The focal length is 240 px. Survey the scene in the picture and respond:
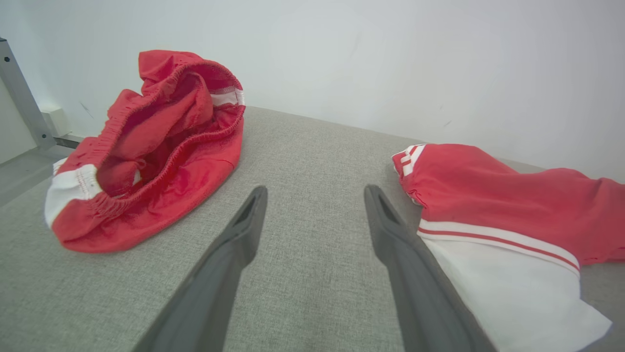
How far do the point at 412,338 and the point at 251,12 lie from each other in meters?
0.660

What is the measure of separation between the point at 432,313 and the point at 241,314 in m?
0.148

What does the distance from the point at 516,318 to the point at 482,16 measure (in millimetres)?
577

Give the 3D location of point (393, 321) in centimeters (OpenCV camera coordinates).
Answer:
(5.9, 9.9, 17.3)

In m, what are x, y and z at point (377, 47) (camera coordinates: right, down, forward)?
(0.145, -0.318, 0.531)

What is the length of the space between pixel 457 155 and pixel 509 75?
45.6 cm

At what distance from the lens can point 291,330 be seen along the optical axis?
0.163 meters

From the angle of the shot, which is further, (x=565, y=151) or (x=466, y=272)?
(x=565, y=151)

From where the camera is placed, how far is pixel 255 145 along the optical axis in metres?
0.332

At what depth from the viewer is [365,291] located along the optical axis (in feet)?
0.616

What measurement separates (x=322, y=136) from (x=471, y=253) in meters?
0.262

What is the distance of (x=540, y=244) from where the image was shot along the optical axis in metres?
0.204

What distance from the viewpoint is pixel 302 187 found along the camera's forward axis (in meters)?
0.270

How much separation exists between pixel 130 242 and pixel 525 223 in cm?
35.4

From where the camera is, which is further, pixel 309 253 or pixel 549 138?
pixel 549 138

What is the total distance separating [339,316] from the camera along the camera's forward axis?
6.82 inches

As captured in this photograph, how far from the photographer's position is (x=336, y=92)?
59.7 cm

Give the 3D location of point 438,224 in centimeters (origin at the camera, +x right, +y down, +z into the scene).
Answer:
(11.5, 3.4, 21.7)

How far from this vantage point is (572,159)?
59.6cm

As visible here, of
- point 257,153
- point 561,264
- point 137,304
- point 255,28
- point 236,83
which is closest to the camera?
point 137,304

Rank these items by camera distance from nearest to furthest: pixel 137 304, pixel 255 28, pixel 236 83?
pixel 137 304
pixel 236 83
pixel 255 28
